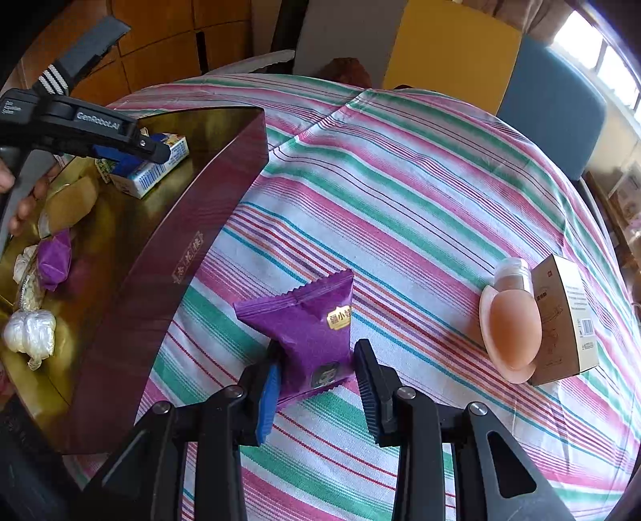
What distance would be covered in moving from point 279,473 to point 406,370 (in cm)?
9.3

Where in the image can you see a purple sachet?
[309, 325]

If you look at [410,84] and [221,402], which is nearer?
[221,402]

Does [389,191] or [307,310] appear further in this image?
[389,191]

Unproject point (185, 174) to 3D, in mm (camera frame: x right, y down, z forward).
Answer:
(-129, -102, 198)

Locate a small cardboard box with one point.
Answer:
(564, 317)

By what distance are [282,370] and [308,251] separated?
0.085m

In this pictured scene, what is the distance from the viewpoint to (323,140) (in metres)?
0.235

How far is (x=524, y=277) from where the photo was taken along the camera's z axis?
13.3 centimetres

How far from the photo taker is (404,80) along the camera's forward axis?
1.840 ft

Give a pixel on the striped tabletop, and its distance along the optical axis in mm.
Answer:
(400, 192), 202 mm

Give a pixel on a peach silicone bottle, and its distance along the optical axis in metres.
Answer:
(510,321), 0.119 metres

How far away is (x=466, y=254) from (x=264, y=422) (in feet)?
0.622

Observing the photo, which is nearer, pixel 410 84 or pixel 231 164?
pixel 231 164

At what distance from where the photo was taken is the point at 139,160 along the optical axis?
164 millimetres

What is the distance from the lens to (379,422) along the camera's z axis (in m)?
0.070

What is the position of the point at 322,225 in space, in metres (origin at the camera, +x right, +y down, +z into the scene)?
(0.003, -0.040, 0.176)

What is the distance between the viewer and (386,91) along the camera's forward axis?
280 mm

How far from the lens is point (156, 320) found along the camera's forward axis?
0.114 m

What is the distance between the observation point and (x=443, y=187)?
21.4cm

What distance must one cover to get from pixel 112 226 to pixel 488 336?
1.027 ft
